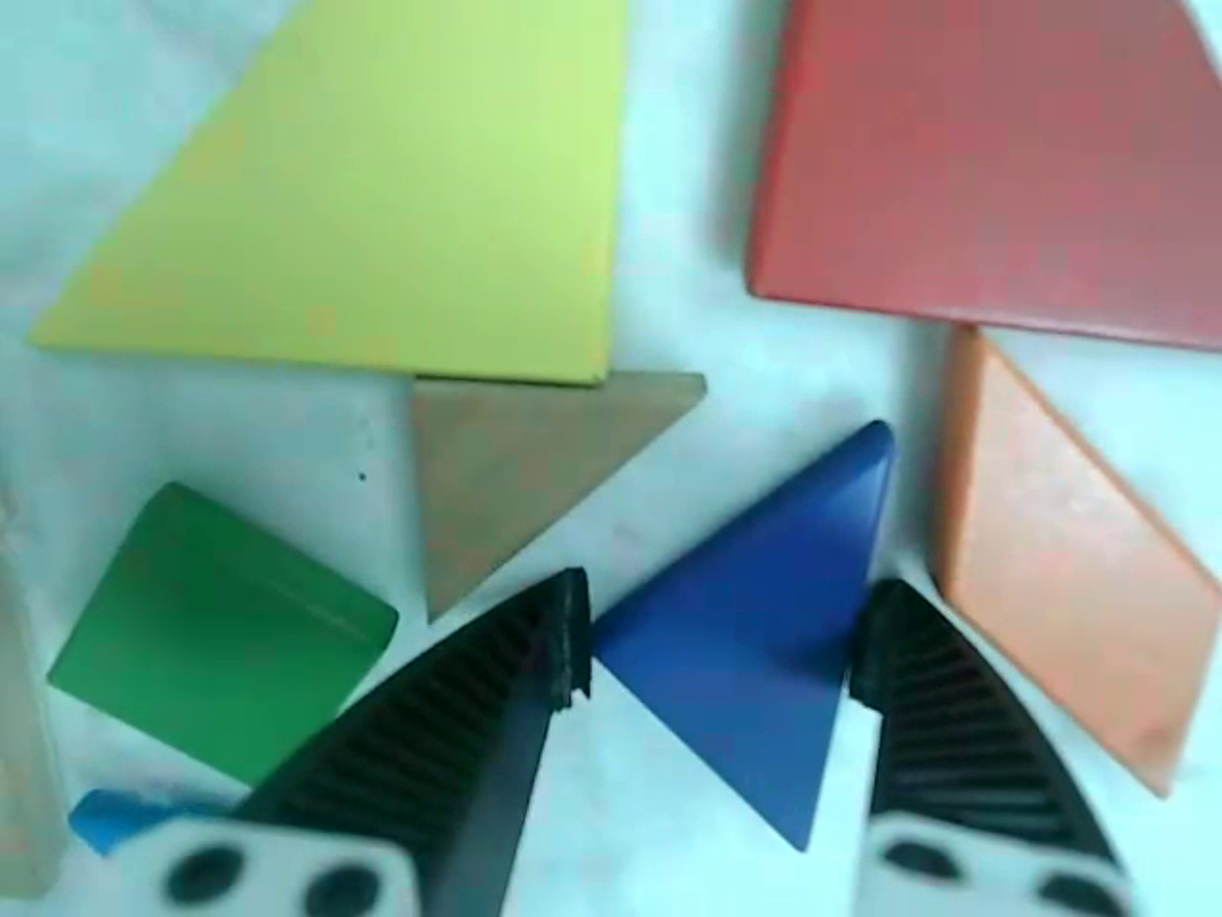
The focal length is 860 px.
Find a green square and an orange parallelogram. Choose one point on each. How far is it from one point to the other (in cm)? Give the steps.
Green square: pixel (220, 633), depth: about 11.4 cm
Orange parallelogram: pixel (1070, 554), depth: about 10.4 cm
Gap across the image: about 10.7 cm
Depth gap = 11.4 - 10.4 = 1.0 cm
Straight-line distance = sqrt(gap across the image^2 + depth gap^2) = sqrt(10.7^2 + 1.0^2) = 10.7 cm
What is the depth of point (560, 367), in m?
0.10
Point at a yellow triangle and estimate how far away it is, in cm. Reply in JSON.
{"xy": [403, 191], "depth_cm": 9.1}
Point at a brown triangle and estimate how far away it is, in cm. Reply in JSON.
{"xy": [518, 469], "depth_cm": 10.5}
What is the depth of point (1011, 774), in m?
0.09
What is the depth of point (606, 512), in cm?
11.3
